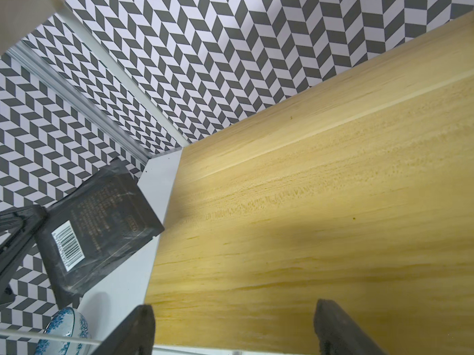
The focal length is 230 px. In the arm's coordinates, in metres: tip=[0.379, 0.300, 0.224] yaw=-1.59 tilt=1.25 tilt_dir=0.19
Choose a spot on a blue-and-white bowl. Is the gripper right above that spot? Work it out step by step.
Blue-and-white bowl: at (61, 341)
Spot straight below the gripper: (270, 333)
Gap right in the image ≈ -0.030 m
Gap up in the image ≈ -0.015 m
Image right, in the arm's axes = (cos(yaw), sin(yaw)) = (cos(-1.59), sin(-1.59)) = (-0.019, -1.000)
Image up, in the arm's axes = (-sin(yaw), cos(yaw)) = (1.000, -0.019)
Move = gap right · image right + gap up · image up = -0.030 · (-0.019, -1.000) + (-0.015) · (1.000, -0.019) = (-0.014, 0.030) m
Goal = tip + move = (0.379, 0.300) + (-0.014, 0.030) = (0.365, 0.330) m
Distance to move = √((-0.014)² + 0.030²) = 0.033 m
Lined up (within 0.02 m)? 0.033 ≥ 0.02, so no
